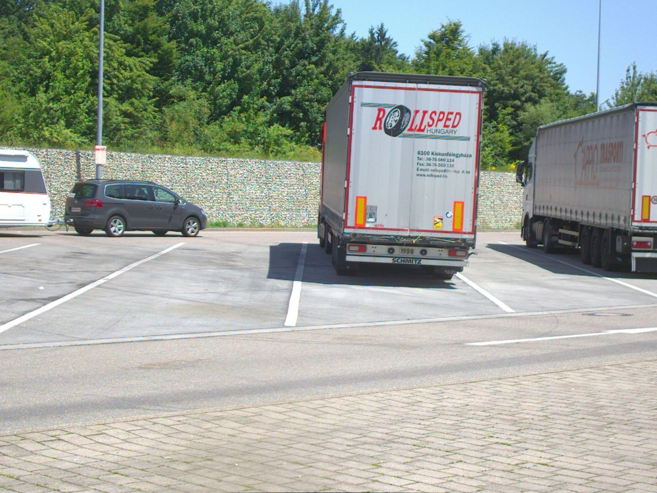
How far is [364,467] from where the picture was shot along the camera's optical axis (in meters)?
7.83

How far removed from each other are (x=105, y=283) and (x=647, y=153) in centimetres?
1368

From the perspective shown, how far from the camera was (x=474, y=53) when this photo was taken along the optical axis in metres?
70.2

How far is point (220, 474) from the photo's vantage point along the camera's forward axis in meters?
7.41

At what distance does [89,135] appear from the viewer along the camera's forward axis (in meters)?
50.1

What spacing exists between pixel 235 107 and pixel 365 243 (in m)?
29.3

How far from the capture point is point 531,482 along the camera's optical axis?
299 inches

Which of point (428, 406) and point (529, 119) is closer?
point (428, 406)

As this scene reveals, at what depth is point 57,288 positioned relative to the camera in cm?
2326

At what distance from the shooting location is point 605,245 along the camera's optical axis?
120 feet

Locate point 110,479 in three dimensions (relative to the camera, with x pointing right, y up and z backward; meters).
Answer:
(-1.13, -1.20, -7.28)

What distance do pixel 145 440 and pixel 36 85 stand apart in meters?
44.9

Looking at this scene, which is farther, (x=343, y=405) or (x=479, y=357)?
(x=479, y=357)

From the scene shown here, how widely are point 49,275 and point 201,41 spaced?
33859 millimetres

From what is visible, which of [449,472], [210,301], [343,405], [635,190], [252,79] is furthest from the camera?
[252,79]

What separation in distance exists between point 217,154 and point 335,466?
46874 millimetres

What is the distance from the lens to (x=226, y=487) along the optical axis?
282 inches

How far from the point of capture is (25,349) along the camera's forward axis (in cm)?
1548

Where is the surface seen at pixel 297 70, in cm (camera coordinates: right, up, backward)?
(-133, 739, -5960)

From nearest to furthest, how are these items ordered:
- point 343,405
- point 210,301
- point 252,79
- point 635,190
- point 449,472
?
point 449,472
point 343,405
point 210,301
point 635,190
point 252,79

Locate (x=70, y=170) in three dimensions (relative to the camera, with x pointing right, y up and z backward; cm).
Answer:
(-878, 256, -4789)

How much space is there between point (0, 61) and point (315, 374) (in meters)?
39.5

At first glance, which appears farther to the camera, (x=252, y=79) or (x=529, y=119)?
(x=529, y=119)
